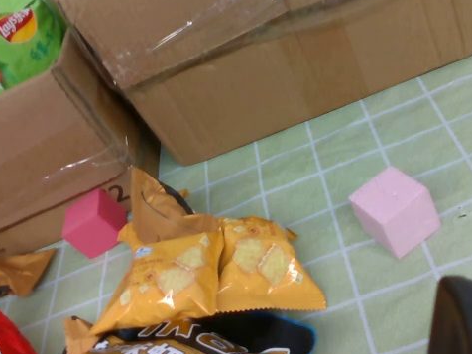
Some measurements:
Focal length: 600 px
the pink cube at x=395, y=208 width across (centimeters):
4.8
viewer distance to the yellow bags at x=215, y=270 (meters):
0.366
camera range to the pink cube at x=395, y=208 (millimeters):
365
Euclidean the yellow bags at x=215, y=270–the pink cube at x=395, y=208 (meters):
0.115
